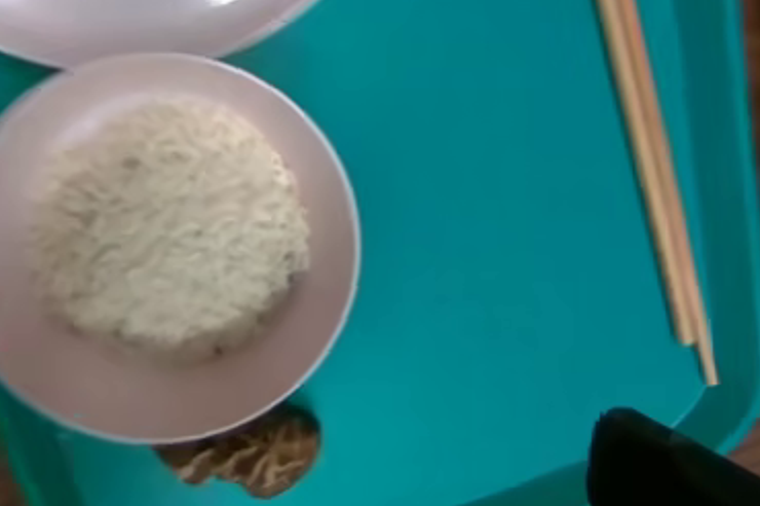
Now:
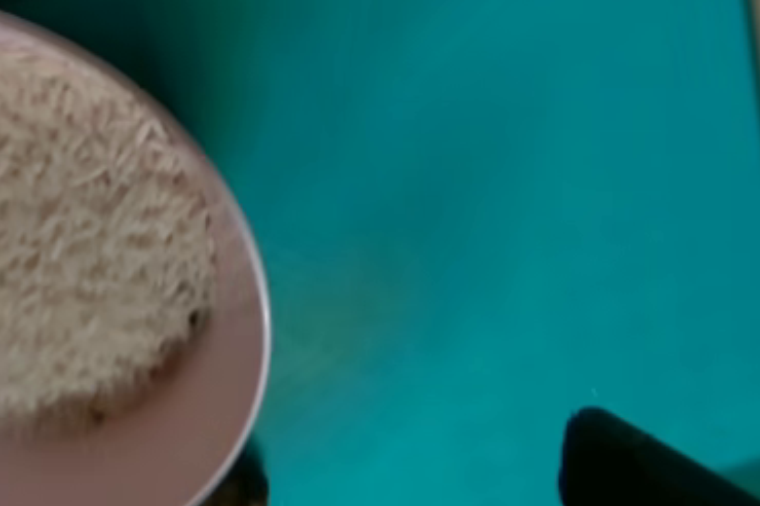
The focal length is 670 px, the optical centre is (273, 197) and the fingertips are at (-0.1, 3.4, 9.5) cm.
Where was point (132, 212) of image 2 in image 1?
[261, 206]
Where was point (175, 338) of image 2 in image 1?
[280, 291]
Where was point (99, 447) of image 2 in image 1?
[220, 368]
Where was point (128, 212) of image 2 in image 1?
[258, 206]
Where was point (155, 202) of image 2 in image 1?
[275, 200]
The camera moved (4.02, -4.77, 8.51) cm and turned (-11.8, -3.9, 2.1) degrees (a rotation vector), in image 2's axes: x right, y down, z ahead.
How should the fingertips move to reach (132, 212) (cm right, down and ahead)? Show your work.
In image 1: (261, 206)
Lens distortion: small
Without the rotation = (261, 206) rotated by (11.8, 3.9, -2.1) degrees = (305, 66)
Parallax in x = 305 - 132 = 173 px
Pixels from centre = 305 - 273 = 32 px
Depth = (focal length · move right - pixels from centre · move ahead) / parallax = (670 · 4.02 - 32 · 8.51) / 173 = (2693.4 - 272.32) / 173 = 2421.08 / 173 = 14.0 cm
Right of the camera = (x - centre x) · depth / focal length = (132 - 273) · 14.0 / 670 = -2.9 cm
Down from the camera = (y - centre y) · depth / focal length = (212 - 197) · 14.0 / 670 = 0.3 cm
Offset = (right, down, depth) - fingertips = (-2.9, 0.3, 14.0) - (-0.1, 3.4, 9.5) = (-2.8, -3.1, 4.5) cm
Is that point where the fingertips would close? no
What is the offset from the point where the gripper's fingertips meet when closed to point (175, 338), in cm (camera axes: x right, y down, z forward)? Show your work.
In image 1: (280, 291)
Lens distortion: small
Without the rotation = (280, 291) rotated by (11.8, 3.9, -2.1) degrees = (327, 151)
Parallax in y = 151 - 338 = -187 px
Pixels from centre = 151 - 197 = -46 px
Depth = (focal length · move down - pixels from centre · move ahead) / parallax = (670 · (-4.77) - (-46) · 8.51) / (-187) = (-3195.9 - (-391.46)) / (-187) = -2804.44 / (-187) = 15.0 cm
Right of the camera = (x - centre x) · depth / focal length = (175 - 273) · 15.0 / 670 = -2.2 cm
Down from the camera = (y - centre y) · depth / focal length = (338 - 197) · 15.0 / 670 = 3.2 cm
Offset = (right, down, depth) - fingertips = (-2.2, 3.2, 15.0) - (-0.1, 3.4, 9.5) = (-2.1, -0.2, 5.5) cm
Is that point where the fingertips would close? no
